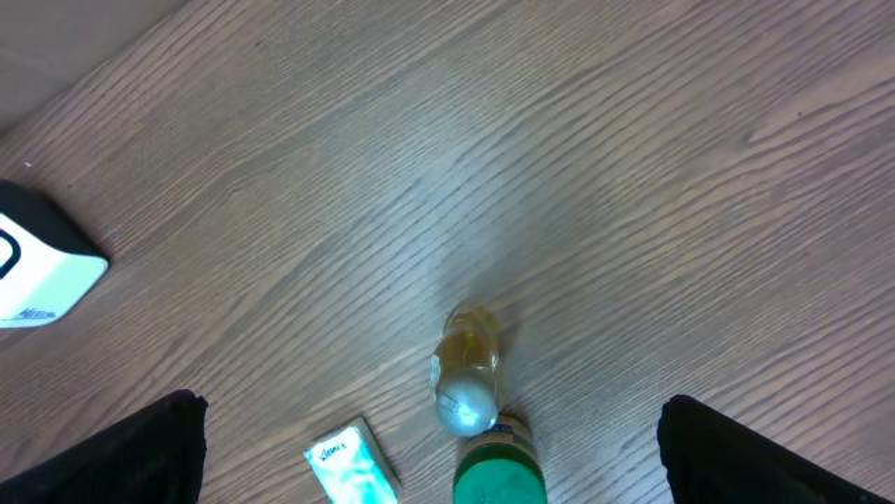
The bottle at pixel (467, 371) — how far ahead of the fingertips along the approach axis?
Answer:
I'd say 11 centimetres.
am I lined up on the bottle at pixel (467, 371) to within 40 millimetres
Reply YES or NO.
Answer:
NO
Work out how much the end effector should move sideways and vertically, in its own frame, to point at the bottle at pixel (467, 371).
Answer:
Move 1 centimetre right and 8 centimetres down.
